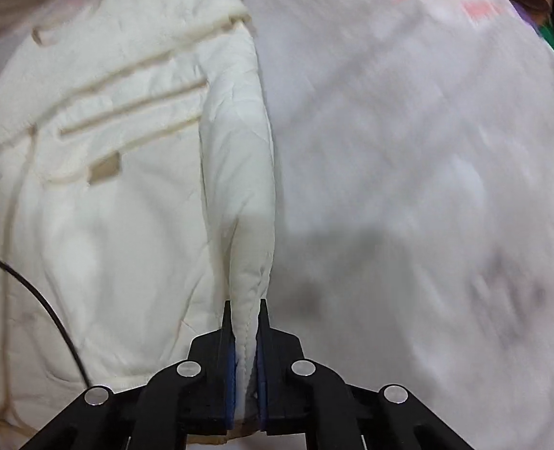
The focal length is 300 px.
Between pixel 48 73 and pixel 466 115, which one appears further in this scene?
pixel 48 73

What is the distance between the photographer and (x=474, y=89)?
0.186 m

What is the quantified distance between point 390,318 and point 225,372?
0.104 meters

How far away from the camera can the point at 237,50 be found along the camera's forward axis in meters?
0.204

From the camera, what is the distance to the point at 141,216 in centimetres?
16.4

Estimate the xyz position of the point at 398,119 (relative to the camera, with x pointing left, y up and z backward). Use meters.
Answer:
(-0.084, 0.073, -0.186)

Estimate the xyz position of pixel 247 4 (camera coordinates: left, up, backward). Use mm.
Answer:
(26, 246, -267)

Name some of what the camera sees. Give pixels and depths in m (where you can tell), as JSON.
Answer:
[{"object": "jacket", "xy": [109, 227], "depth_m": 0.165}, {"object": "cable", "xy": [32, 288]}, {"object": "blanket", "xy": [413, 178], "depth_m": 0.170}]

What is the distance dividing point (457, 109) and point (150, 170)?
0.727 feet

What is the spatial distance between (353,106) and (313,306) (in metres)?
0.136

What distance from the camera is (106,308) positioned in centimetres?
14.6

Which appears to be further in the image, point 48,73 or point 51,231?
point 48,73

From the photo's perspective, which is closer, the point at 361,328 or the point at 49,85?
the point at 361,328

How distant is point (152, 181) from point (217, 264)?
73 millimetres

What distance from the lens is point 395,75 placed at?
20.0cm

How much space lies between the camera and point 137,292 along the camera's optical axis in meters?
0.147

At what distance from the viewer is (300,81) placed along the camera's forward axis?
8.20 inches

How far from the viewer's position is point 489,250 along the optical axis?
148 millimetres
